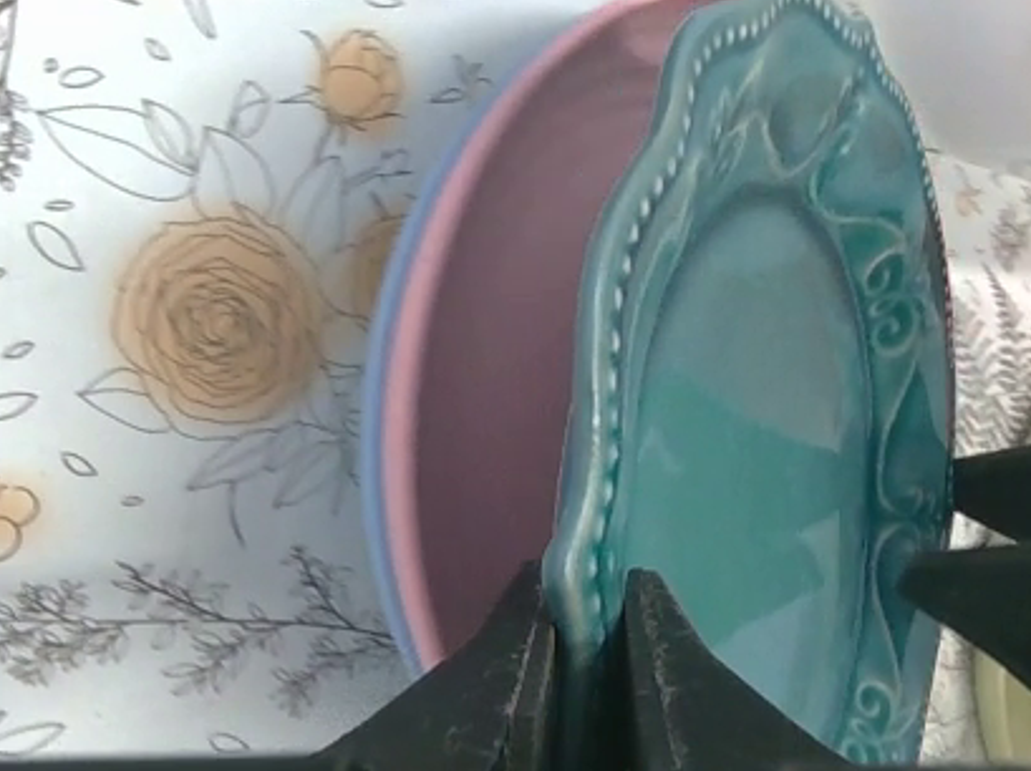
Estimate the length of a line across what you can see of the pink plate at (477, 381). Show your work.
True span ≈ 12.1 cm
Opposite edges: (390, 624), (609, 4)
Span in pixels = √((609 - 390)² + (624 - 4)²) = 658 px
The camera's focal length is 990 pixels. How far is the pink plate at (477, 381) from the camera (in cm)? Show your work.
Depth = focal length · true span / span in pixels = 990 · 12.1 / 658 = 18.2 cm
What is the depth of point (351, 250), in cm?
19.9
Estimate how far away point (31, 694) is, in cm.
16.9
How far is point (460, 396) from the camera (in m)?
0.193
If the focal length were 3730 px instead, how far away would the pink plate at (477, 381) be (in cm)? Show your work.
Depth = focal length · true span / span in pixels = 3730 · 12.1 / 658 = 68.6 cm
